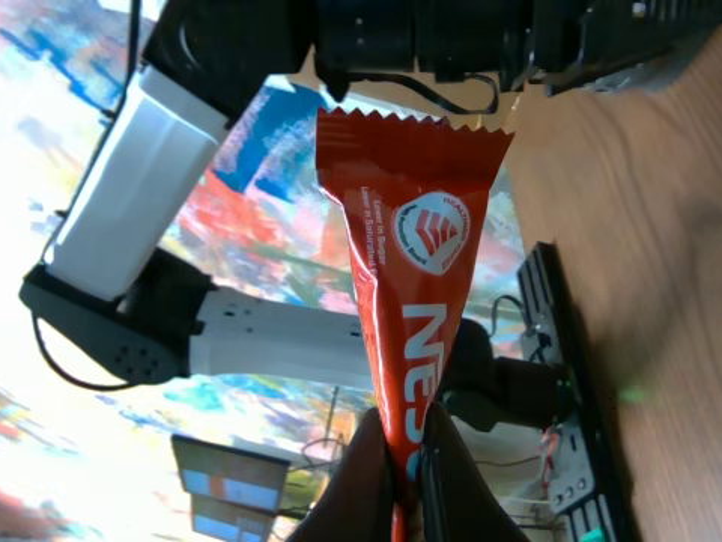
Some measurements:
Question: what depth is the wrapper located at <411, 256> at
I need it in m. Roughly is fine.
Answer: 0.08 meters.

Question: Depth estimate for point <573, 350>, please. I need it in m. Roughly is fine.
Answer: 0.47 meters.

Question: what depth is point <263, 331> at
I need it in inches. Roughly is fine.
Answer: 16 inches.

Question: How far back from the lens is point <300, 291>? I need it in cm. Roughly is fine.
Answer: 127 centimeters.

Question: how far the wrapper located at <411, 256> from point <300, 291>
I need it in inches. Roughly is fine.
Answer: 47 inches.

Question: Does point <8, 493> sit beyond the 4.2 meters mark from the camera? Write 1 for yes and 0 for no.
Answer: 0

